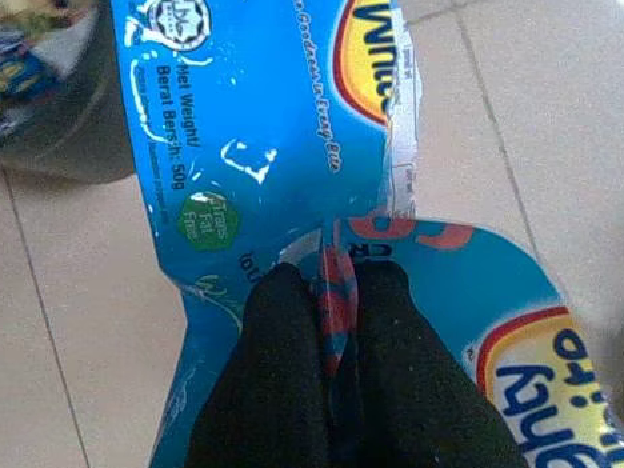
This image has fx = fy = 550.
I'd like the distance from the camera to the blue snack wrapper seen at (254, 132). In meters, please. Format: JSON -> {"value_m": 0.107}
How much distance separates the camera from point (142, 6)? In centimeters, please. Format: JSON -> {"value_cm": 10.8}
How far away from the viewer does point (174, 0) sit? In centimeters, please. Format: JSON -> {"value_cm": 10.8}
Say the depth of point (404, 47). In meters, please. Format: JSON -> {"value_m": 0.113}
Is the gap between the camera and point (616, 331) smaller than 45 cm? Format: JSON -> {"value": false}
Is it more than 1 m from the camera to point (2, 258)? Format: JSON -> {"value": false}
